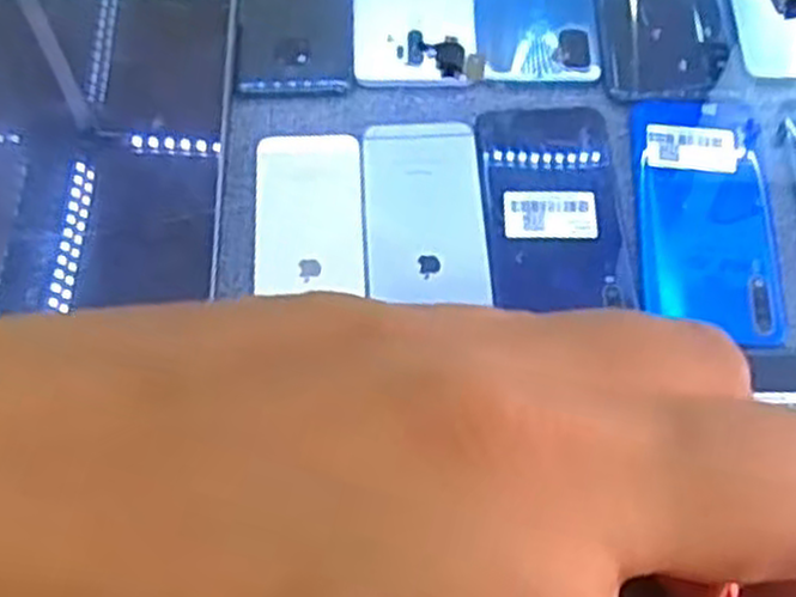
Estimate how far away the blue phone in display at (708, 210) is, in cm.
50.9
